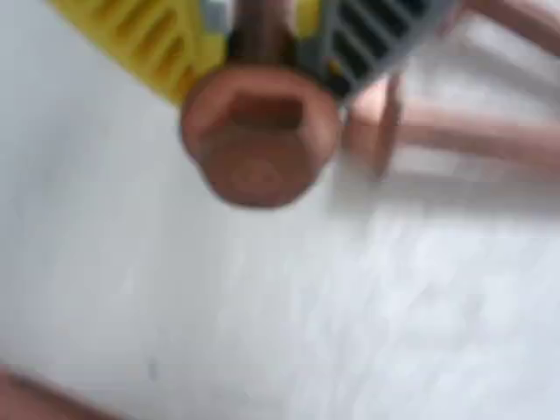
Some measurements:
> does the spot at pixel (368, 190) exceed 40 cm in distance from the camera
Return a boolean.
false
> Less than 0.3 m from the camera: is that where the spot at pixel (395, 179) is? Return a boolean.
true
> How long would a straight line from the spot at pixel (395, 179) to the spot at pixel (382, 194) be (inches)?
0.3 in
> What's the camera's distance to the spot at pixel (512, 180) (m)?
0.157 m
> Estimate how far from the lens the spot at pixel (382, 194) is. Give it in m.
0.160 m
